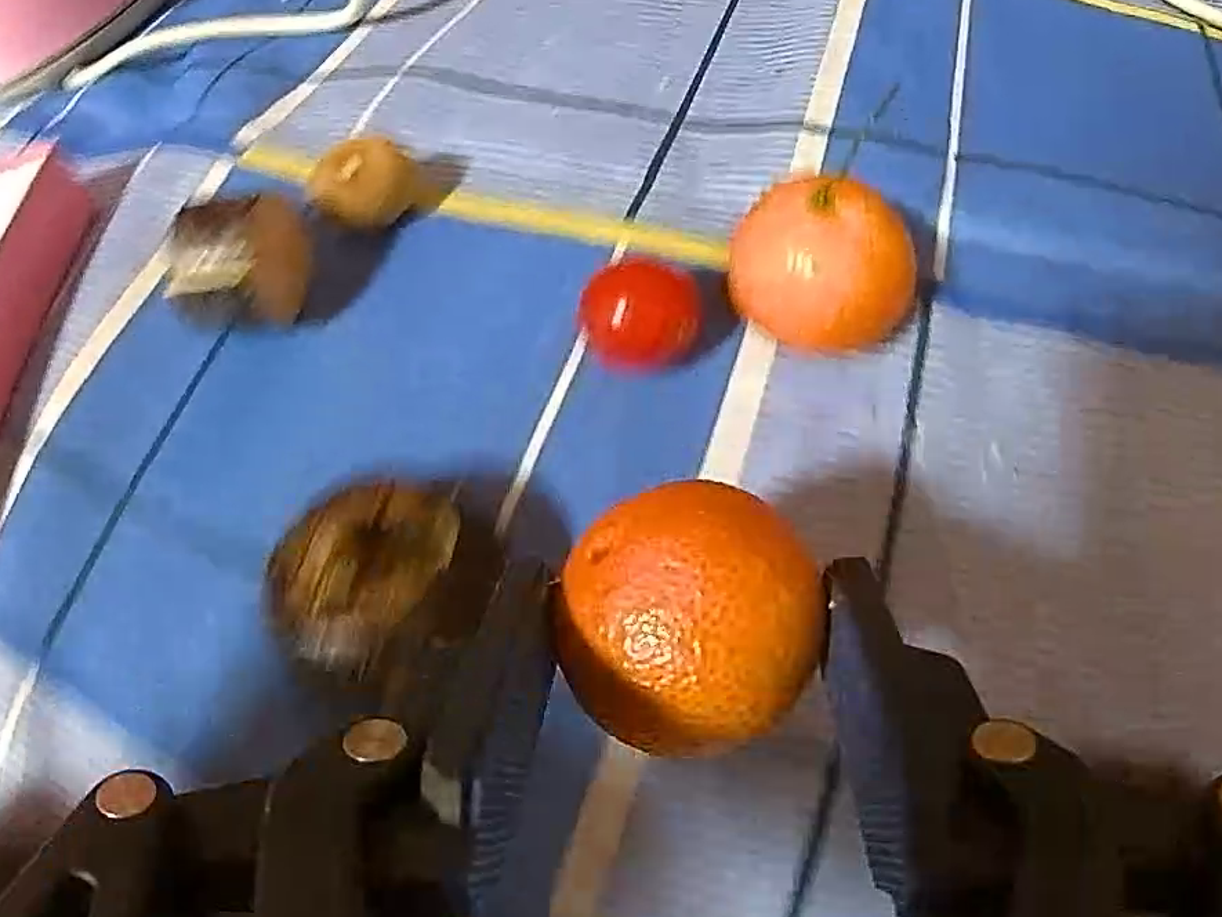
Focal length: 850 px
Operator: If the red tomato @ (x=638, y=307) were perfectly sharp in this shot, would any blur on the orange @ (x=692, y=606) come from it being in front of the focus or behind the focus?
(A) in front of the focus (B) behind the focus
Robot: (A)
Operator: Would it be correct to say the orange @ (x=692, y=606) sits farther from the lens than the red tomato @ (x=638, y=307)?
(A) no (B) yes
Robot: (A)
